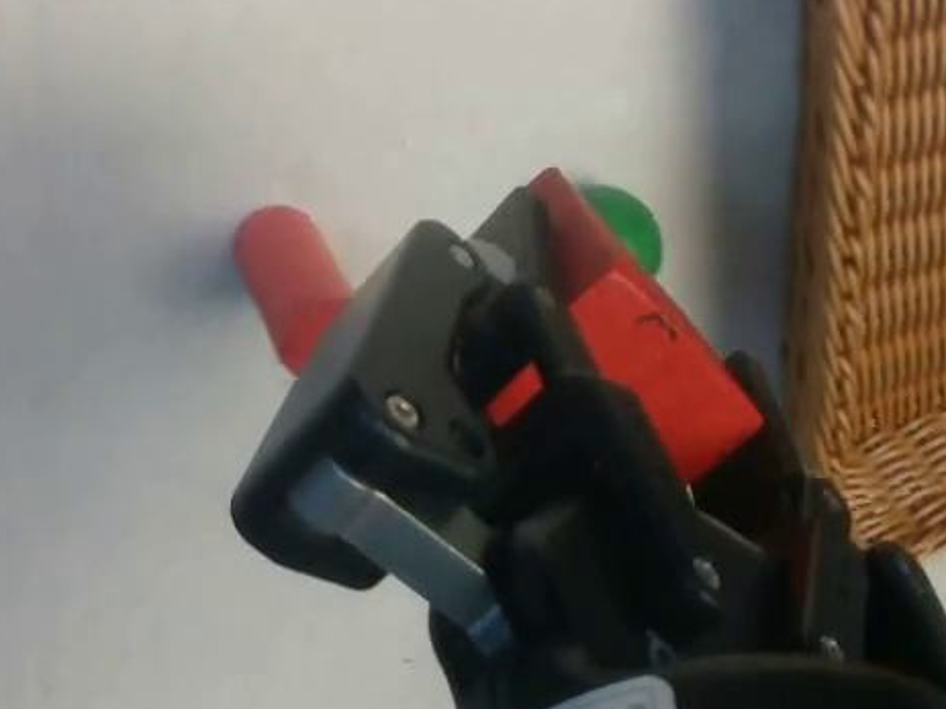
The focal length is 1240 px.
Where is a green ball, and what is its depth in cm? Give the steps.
Location: (624, 213)
Edges: (600, 184), (661, 256)
Span in the image = √((661 - 600)² + (256 - 184)²) = 94 px
True span ≈ 3.2 cm
Distance = focal length · true span / span in the image = 1240 · 3.2 / 94 = 42.2 cm
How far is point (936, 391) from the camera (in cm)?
54.5
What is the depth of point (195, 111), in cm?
37.3
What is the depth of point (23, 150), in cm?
36.3
